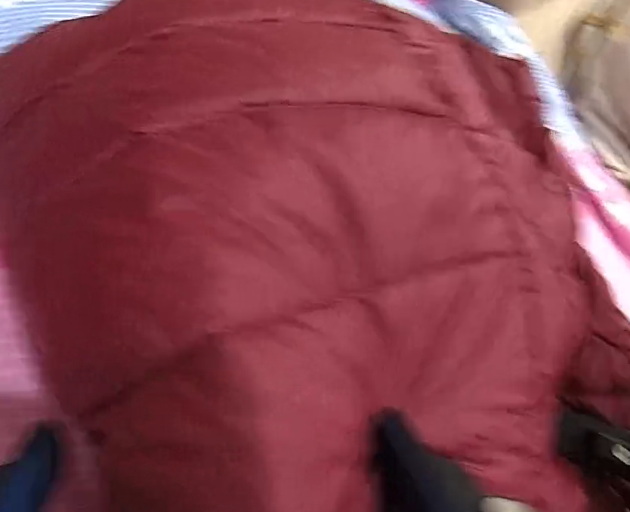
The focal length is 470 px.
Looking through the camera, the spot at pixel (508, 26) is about 50.8 centimeters away.
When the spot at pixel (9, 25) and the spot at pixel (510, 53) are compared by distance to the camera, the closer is the spot at pixel (9, 25).
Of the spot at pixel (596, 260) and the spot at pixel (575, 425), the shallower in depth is the spot at pixel (575, 425).
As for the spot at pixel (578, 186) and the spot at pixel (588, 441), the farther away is the spot at pixel (578, 186).
